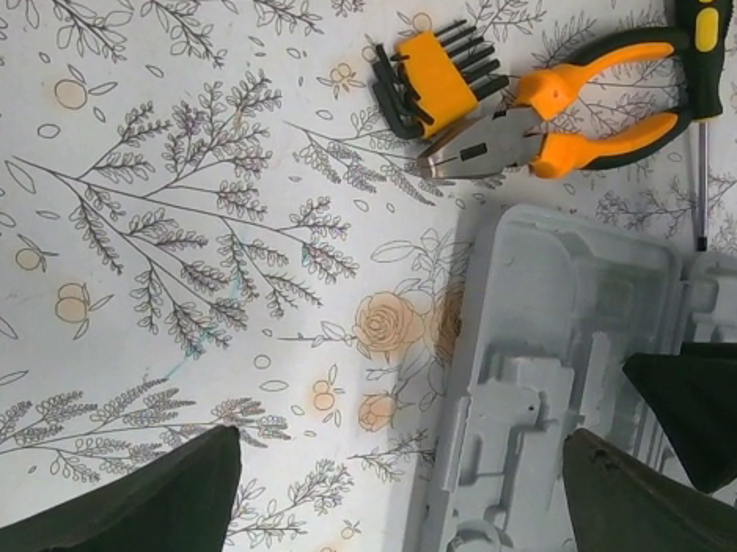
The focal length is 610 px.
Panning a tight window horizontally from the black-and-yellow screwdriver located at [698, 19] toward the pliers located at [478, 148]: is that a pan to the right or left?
left
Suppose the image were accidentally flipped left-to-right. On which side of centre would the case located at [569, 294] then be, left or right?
left
